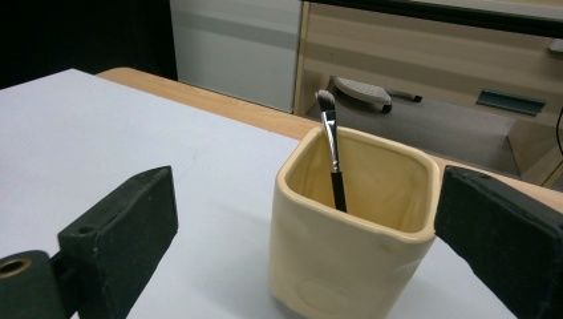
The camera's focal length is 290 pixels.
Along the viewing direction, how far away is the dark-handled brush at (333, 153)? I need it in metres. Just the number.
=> 0.187
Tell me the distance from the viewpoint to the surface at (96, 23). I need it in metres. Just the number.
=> 1.253
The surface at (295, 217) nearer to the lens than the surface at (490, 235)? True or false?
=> false
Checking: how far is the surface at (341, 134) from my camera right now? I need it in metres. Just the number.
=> 0.194
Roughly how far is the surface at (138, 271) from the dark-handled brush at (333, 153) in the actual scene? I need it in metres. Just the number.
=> 0.144
